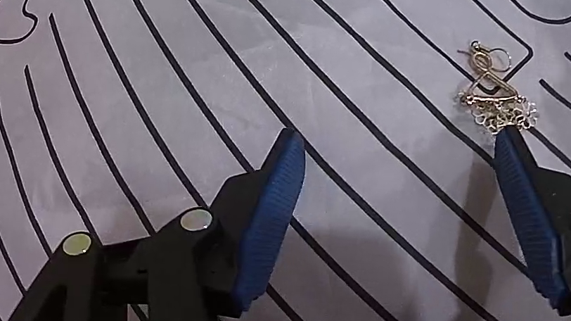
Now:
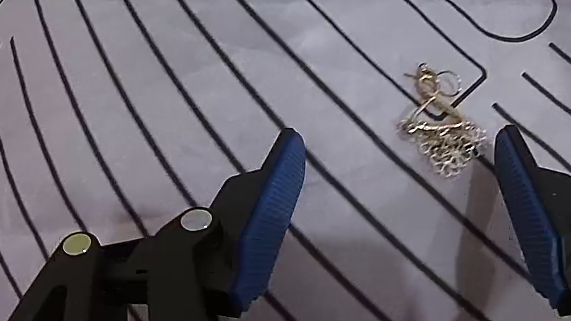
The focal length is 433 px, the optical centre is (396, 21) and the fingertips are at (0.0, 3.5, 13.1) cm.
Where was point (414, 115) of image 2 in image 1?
[469, 89]
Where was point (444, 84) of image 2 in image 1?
[495, 60]
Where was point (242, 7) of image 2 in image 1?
out of view
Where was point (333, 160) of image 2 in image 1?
[396, 131]
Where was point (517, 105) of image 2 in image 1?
[561, 82]
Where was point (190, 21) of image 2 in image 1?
out of view
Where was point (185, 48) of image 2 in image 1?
[241, 24]
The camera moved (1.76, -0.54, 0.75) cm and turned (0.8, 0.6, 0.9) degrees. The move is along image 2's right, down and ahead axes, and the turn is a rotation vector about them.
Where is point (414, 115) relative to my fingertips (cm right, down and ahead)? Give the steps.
Same point in image 1: (469, 89)
Lens distortion: small
Without the rotation = (469, 89) rotated by (-0.8, -0.6, -0.9) degrees = (466, 94)
Parallax in x = 466 - 414 = 52 px
Pixels from centre = 466 - 396 = 70 px
Depth = (focal length × move right - pixels from centre × move ahead) / parallax = (433 × 1.76 - 70 × 0.75) / 52 = (762.08 - 52.5) / 52 = 709.58 / 52 = 13.6 cm
Right of the camera = (x - centre x) × depth / focal length = (414 - 396) × 13.6 / 433 = 0.6 cm
Down from the camera = (y - centre y) × depth / focal length = (115 - 21) × 13.6 / 433 = 3.0 cm
From the fingertips = (right, down, depth) - fingertips = (0.6, 3.0, 13.6) - (0.0, 3.5, 13.1) = (0.6, -0.5, 0.5) cm
Between the fingers? maybe
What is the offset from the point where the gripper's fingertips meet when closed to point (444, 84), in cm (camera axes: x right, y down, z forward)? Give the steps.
Same point in image 1: (495, 60)
Lens distortion: small
Without the rotation = (495, 60) rotated by (-0.8, -0.6, -0.9) degrees = (491, 64)
Parallax in x = 491 - 444 = 47 px
Pixels from centre = 491 - 396 = 95 px
Depth = (focal length × move right - pixels from centre × move ahead) / parallax = (433 × 1.76 - 95 × 0.75) / 47 = (762.08 - 71.25) / 47 = 690.83 / 47 = 14.7 cm
Right of the camera = (x - centre x) × depth / focal length = (444 - 396) × 14.7 / 433 = 1.6 cm
Down from the camera = (y - centre y) × depth / focal length = (84 - 21) × 14.7 / 433 = 2.1 cm
From the fingertips = (right, down, depth) - fingertips = (1.6, 2.1, 14.7) - (0.0, 3.5, 13.1) = (1.6, -1.4, 1.6) cm
Between the fingers? no
